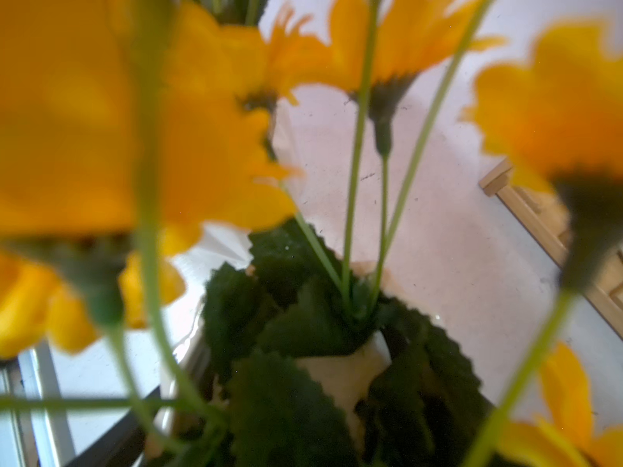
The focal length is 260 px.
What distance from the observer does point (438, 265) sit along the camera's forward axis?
150 millimetres

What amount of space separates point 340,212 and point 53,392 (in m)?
0.187

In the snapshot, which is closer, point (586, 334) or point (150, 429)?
point (150, 429)

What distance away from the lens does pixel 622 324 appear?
0.394ft

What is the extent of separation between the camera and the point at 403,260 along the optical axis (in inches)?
5.97

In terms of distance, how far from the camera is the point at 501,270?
0.146m

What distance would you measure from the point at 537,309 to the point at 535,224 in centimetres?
4.3

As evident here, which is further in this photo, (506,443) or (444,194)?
(444,194)

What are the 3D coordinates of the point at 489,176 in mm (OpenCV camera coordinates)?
(104, -31, 150)

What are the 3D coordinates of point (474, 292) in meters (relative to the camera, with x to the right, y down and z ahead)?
(0.091, 0.031, 0.144)

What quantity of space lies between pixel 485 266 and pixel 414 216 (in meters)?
0.047

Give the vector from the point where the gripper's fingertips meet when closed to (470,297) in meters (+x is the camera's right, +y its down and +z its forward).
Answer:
(0.086, -0.017, 0.048)

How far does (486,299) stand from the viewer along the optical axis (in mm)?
143

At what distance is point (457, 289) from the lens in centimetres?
14.5

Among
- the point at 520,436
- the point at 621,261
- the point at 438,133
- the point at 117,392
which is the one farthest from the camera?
the point at 438,133

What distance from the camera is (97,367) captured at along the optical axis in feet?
0.492

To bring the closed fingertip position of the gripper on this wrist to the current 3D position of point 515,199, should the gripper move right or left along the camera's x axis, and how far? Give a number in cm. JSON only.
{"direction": "right", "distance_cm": 10.8}

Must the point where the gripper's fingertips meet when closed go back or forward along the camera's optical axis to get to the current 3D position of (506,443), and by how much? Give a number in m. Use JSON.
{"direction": "back", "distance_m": 0.033}

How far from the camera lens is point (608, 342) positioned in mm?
132

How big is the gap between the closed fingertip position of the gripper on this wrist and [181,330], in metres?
0.095

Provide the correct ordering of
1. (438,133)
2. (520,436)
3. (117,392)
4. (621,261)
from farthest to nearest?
1. (438,133)
2. (117,392)
3. (621,261)
4. (520,436)

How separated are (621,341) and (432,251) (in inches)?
3.97

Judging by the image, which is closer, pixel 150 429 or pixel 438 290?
pixel 150 429

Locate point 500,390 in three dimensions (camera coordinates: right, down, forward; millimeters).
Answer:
(97, 75, 131)

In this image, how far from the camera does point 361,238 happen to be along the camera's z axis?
15.7 centimetres

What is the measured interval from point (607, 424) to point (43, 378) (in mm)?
295

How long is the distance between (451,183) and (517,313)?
0.077m
